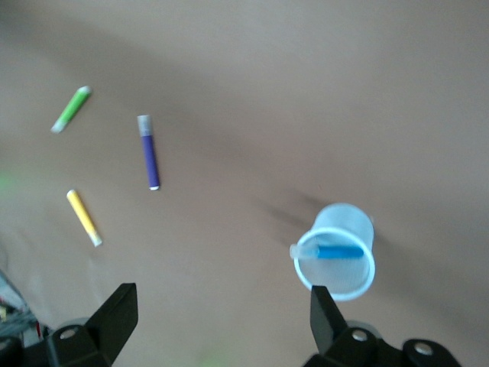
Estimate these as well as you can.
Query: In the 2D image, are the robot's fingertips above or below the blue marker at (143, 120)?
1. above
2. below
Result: 2.
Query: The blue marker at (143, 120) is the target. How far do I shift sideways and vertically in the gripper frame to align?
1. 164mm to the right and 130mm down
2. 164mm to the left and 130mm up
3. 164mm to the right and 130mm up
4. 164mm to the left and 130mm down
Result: 2.
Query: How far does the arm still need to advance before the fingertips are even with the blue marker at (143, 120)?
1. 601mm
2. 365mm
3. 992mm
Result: 2.
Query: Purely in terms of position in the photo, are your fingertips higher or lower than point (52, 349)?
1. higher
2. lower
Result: 1.
